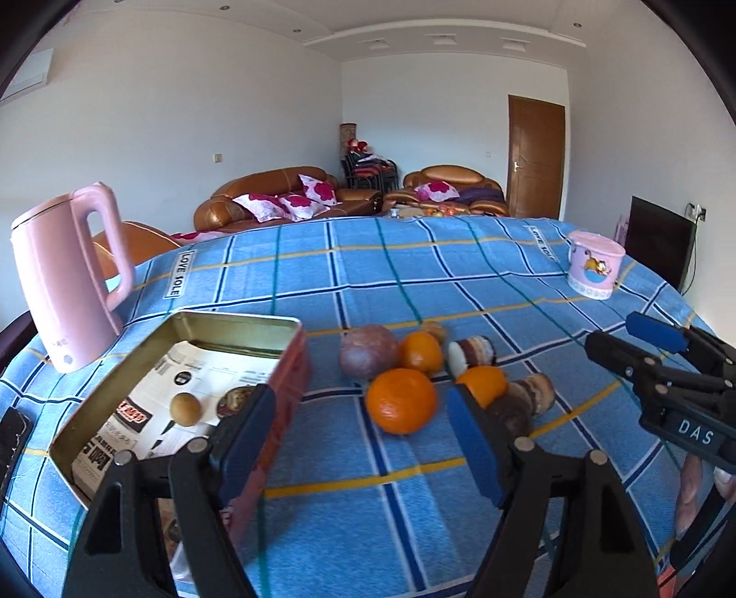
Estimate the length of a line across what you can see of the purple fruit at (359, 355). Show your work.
Physical size ~ 4.6 cm
Endpoints: (339, 366), (396, 336)
Apparent size = sqrt((396 - 339)**2 + (366 - 336)**2) = 64 px
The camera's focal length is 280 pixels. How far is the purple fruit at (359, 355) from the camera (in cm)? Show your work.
Distance from the camera = focal length * physical size / apparent size = 280 * 4.6 / 64 = 20.1 cm
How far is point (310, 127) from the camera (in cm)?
319.5
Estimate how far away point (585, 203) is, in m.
2.616
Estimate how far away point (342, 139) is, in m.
3.889
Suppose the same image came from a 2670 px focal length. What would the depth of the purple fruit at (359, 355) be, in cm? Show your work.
Distance from the camera = focal length * physical size / apparent size = 2670 * 4.6 / 64 = 191.9 cm
